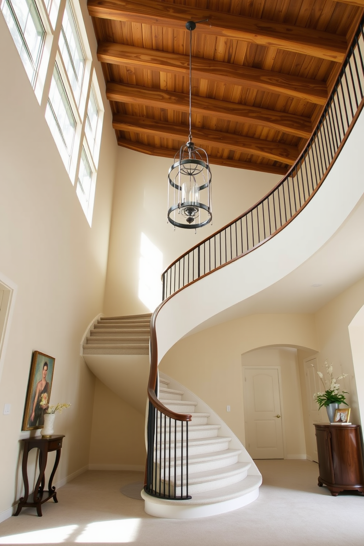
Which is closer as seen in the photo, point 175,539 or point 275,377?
point 175,539

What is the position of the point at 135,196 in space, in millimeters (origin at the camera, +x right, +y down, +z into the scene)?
(-1140, -1873, 9031)

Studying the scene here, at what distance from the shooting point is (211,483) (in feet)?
13.6

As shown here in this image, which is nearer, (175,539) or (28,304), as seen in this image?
(175,539)

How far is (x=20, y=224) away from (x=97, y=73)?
473cm

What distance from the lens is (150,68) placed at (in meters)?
6.99

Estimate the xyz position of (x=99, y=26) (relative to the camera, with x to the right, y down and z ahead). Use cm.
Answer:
(-150, -450, 677)

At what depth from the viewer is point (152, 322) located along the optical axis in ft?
17.7

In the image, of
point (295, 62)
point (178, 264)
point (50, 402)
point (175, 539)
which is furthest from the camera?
point (178, 264)

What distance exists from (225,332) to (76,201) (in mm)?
3738

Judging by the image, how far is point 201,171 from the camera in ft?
15.8

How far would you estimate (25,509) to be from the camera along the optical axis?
3857mm

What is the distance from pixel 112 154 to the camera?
29.0 ft

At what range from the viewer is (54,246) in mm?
4891

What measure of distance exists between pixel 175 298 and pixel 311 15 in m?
4.98

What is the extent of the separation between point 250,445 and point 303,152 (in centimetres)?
633

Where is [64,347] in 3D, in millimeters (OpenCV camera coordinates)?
(-1691, 1068, 5328)

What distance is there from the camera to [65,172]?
5.32 metres

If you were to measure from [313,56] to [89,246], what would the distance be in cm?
509

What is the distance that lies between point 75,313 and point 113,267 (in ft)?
8.58

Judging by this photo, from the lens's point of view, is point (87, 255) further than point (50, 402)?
Yes

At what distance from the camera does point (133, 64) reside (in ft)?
22.8

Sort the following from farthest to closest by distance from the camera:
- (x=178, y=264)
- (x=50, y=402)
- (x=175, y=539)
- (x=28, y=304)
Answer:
(x=178, y=264)
(x=50, y=402)
(x=28, y=304)
(x=175, y=539)
